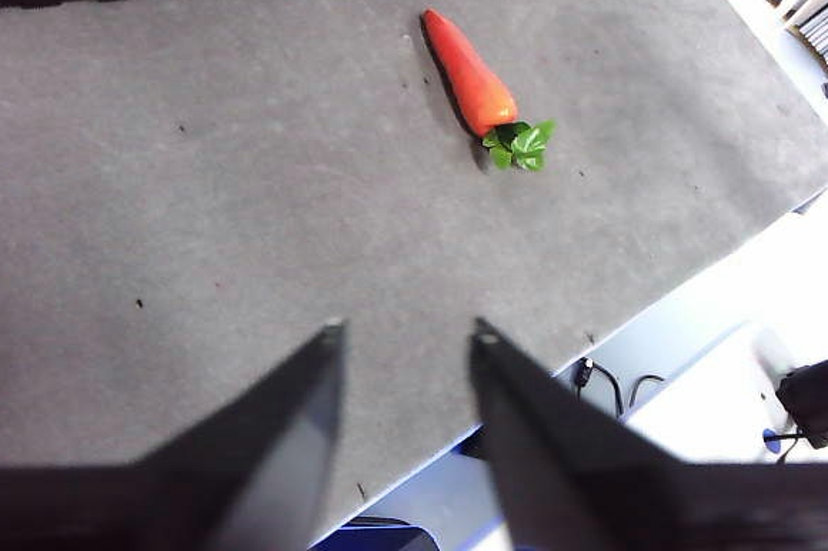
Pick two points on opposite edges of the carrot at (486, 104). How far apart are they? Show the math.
Actual size ~ 13.8 cm
Endpoints: (434, 53), (543, 161)
Apparent size = sqrt((543 - 434)**2 + (161 - 53)**2) = 153 px
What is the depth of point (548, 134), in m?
0.545
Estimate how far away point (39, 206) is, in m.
0.356
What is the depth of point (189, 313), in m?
0.366
